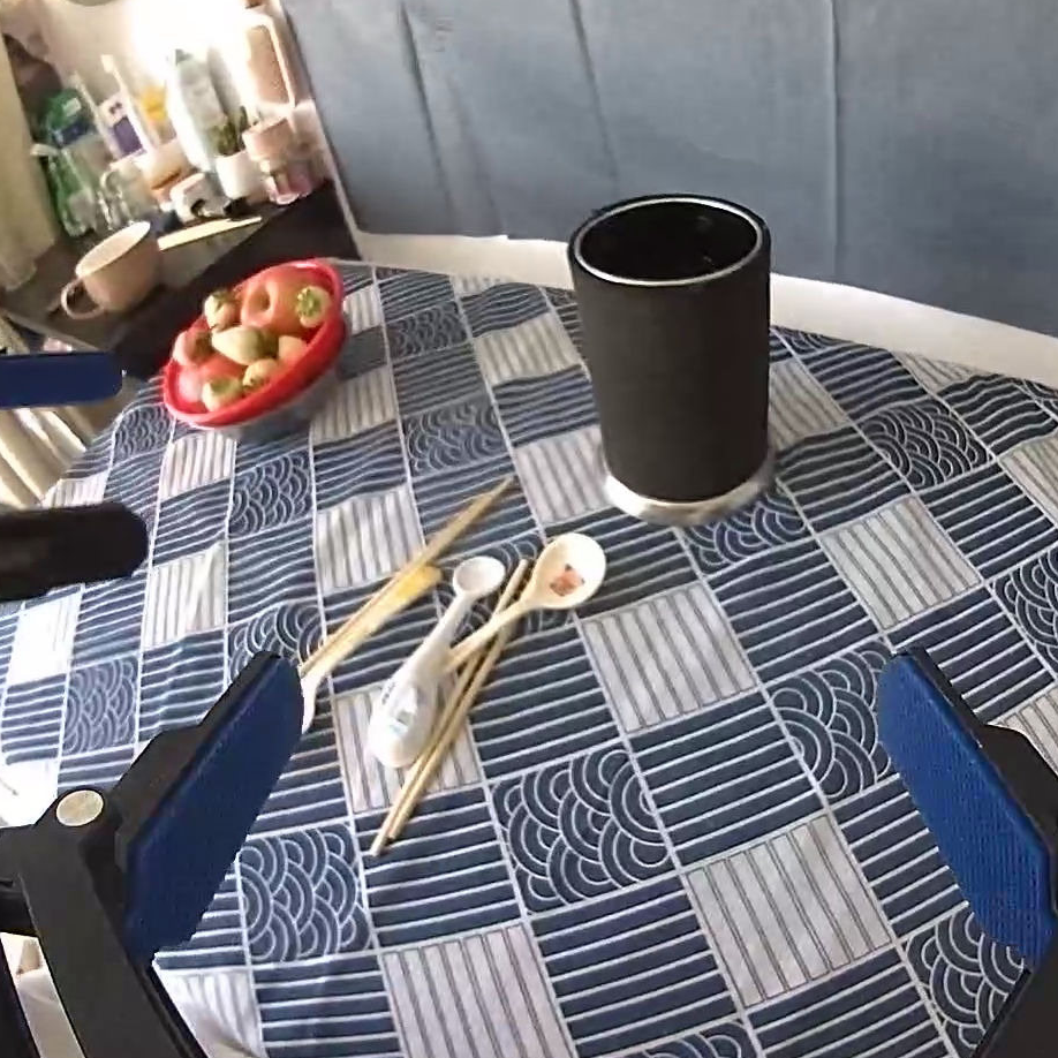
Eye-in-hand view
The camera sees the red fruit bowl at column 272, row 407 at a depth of 49.4cm.
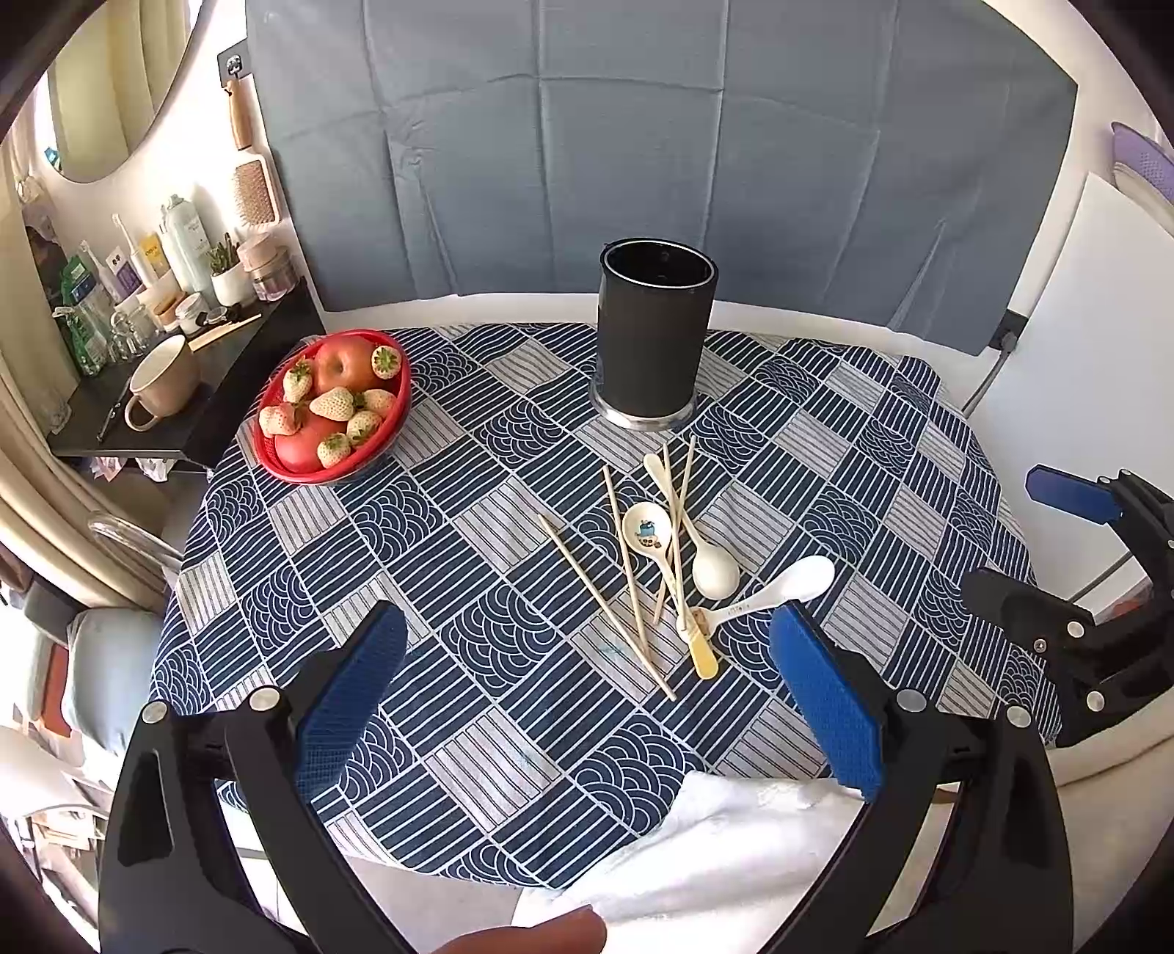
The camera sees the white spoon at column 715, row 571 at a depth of 34.8cm.
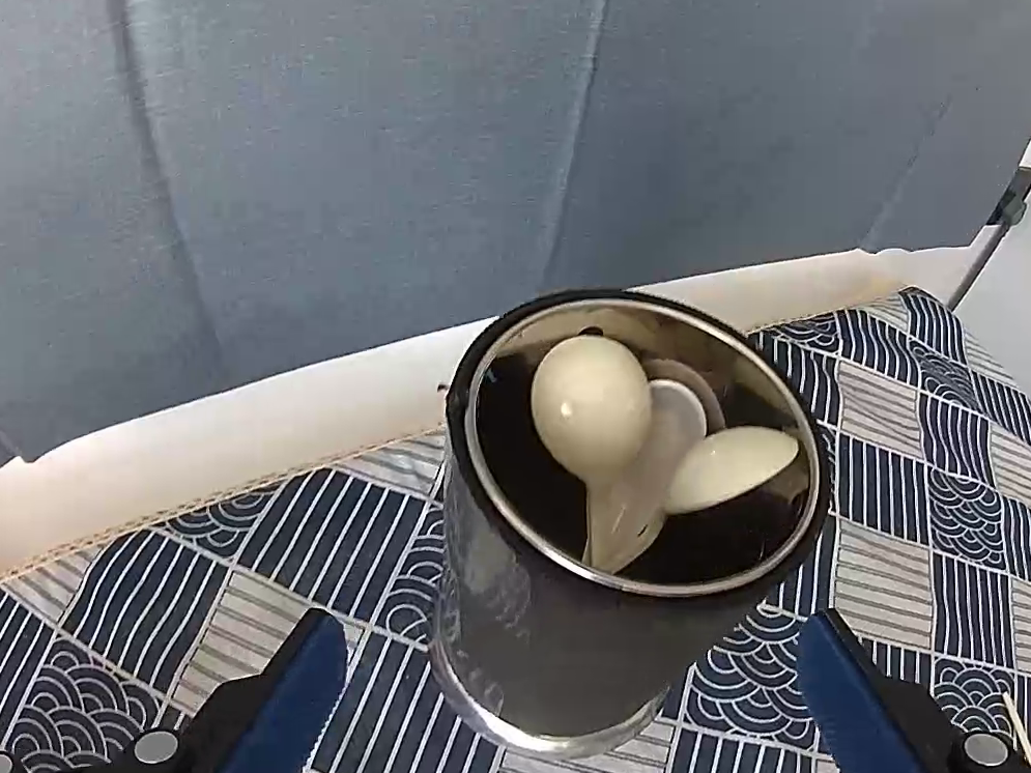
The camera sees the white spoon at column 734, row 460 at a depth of 18.1cm.
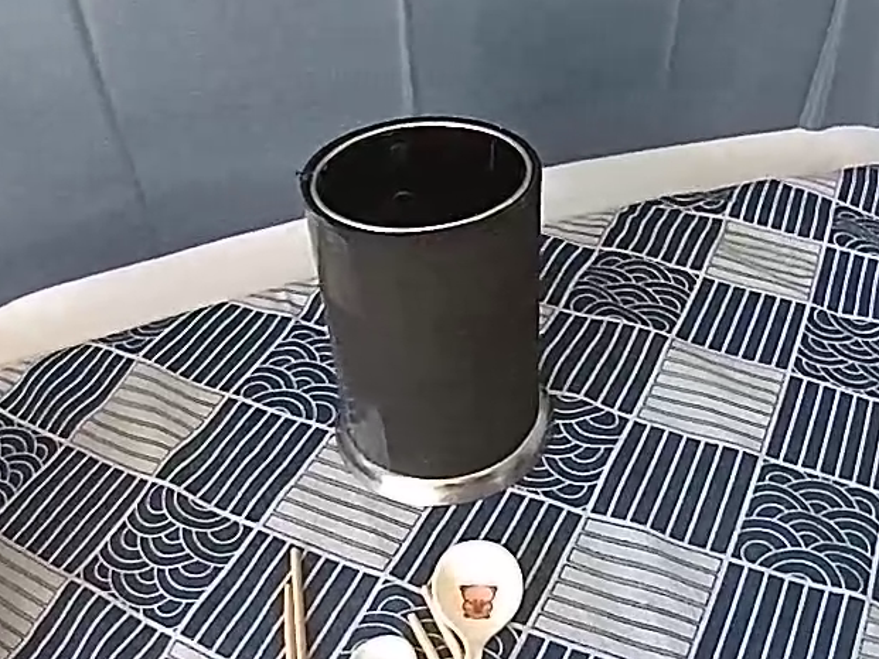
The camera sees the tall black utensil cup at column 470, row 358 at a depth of 39.1cm.
